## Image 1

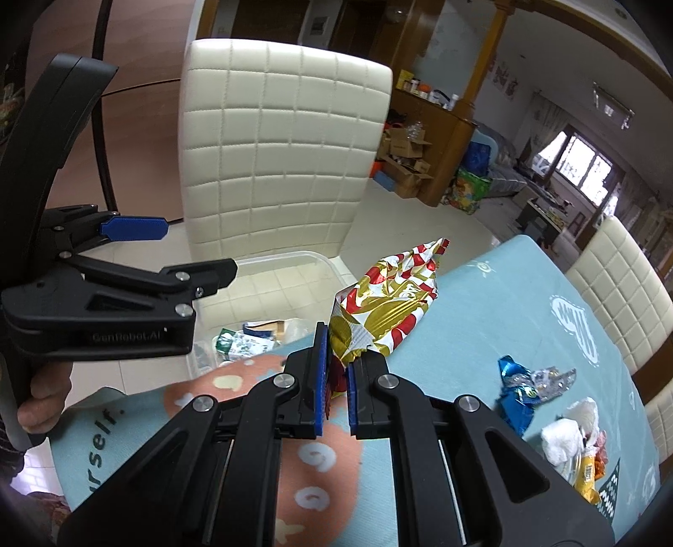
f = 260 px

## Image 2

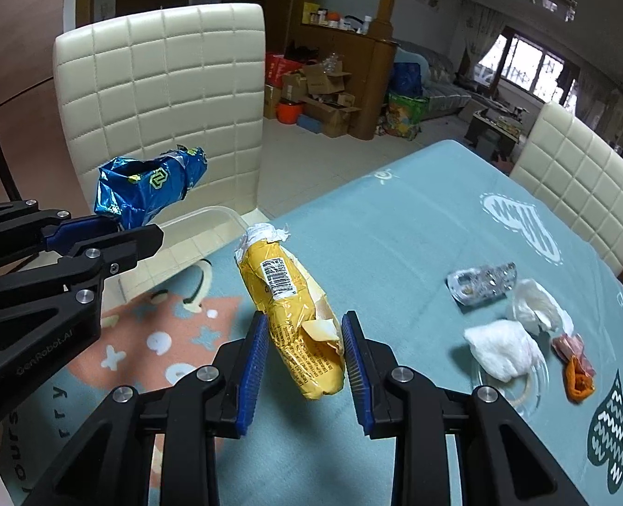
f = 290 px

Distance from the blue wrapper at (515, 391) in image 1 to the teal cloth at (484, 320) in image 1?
4.1 inches.

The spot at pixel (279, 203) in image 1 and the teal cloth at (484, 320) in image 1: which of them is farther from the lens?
The spot at pixel (279, 203) in image 1.

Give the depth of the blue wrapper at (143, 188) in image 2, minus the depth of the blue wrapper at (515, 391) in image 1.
-1.1 inches.

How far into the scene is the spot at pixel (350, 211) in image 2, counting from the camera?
11.1 inches.

